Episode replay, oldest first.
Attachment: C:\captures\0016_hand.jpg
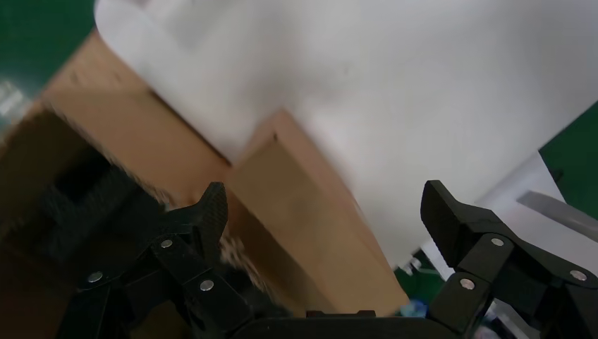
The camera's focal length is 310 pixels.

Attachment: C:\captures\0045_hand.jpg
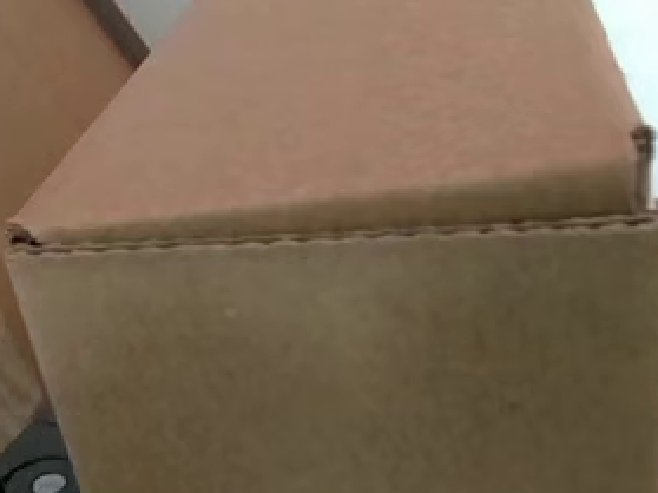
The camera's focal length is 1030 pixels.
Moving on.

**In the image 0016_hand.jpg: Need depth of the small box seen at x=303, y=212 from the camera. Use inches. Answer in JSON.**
{"answer_in": 9.0}

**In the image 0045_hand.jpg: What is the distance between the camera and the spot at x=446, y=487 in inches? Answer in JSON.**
{"answer_in": 3.6}

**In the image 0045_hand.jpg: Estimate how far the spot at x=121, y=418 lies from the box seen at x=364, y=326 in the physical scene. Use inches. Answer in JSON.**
{"answer_in": 1.0}

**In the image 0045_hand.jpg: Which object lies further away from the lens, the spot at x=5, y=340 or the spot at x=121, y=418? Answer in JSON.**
{"answer": "spot at x=5, y=340"}

